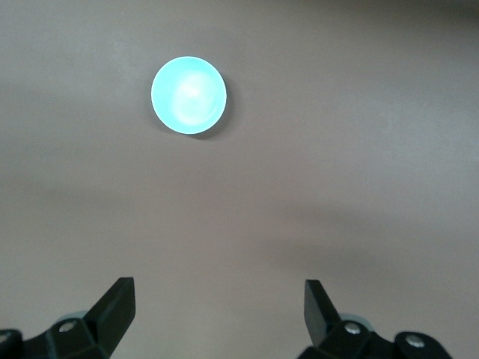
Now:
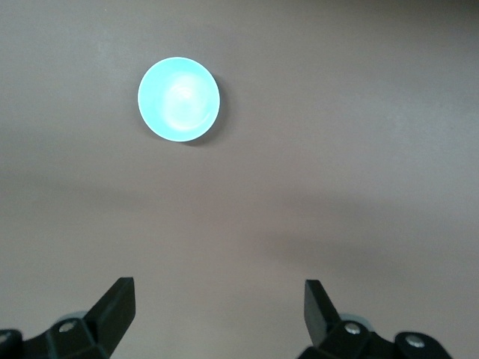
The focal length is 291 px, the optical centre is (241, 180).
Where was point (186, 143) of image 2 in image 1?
[194, 136]
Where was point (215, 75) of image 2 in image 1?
[222, 74]
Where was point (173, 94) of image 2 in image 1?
[182, 91]
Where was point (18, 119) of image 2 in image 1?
[37, 112]
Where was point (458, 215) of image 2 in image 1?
[446, 207]
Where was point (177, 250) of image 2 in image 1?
[183, 238]
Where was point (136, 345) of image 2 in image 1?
[142, 329]
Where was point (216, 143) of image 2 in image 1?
[222, 137]
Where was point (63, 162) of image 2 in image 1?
[78, 153]
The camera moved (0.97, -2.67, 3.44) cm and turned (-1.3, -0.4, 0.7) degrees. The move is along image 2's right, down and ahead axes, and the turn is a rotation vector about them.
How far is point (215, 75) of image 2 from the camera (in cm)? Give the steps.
Match in image 1: (222, 74)
Lens distortion: small
Corrected for the turn = (222, 74) rotated by (1.3, 0.4, -0.7) degrees = (223, 67)
Disparity in x = 223 - 215 = 8 px, too small to triangulate
Depth by eye: about 45.6 cm
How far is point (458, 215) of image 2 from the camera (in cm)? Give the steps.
Match in image 1: (446, 207)
Lens distortion: small
Corrected for the turn = (446, 207) rotated by (1.3, 0.4, -0.7) degrees = (449, 198)
Disparity in y = 198 - 215 = -17 px
Pixels from centre = 198 - 180 = 18 px
Depth = (focal length * move down - pixels from centre * move ahead) / disparity = (291 * (-2.67) - 18 * 3.44) / (-17) = (-776.97 - 61.92) / (-17) = -838.89 / (-17) = 49.3 cm
